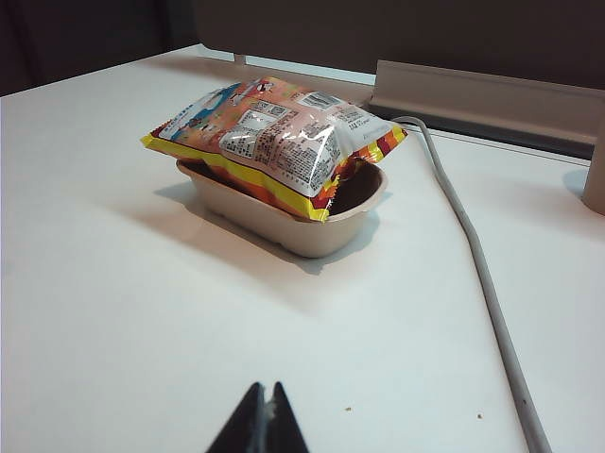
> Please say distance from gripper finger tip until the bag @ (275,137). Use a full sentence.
Measured at the fingertips, my distance to the bag @ (275,137) is 24.2 cm.
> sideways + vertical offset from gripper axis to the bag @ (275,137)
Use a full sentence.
Aligning the claw with the bag @ (275,137) in the tool frame takes 2.0 cm to the left and 2.8 cm down.
